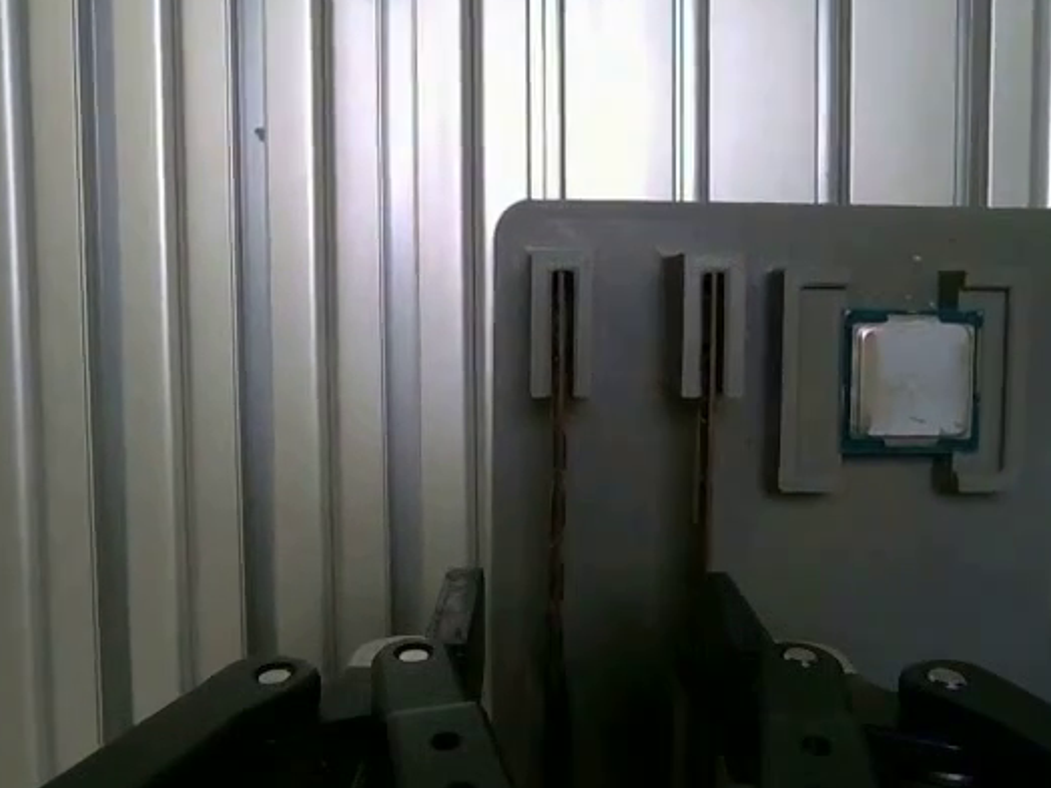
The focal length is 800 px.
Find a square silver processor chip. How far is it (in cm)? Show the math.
Pixel: (913, 363)
Endpoints: (912, 315), (912, 444)
Size in the image = 444 - 315 = 129 px
Physical size ≈ 3.3 cm
Depth = focal length * physical size / size in the image = 800 * 3.3 / 129 = 20.5 cm
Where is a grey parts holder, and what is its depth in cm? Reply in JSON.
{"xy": [899, 560], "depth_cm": 21.3}
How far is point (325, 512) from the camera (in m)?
0.217
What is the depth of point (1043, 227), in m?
0.210
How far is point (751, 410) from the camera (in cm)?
20.9
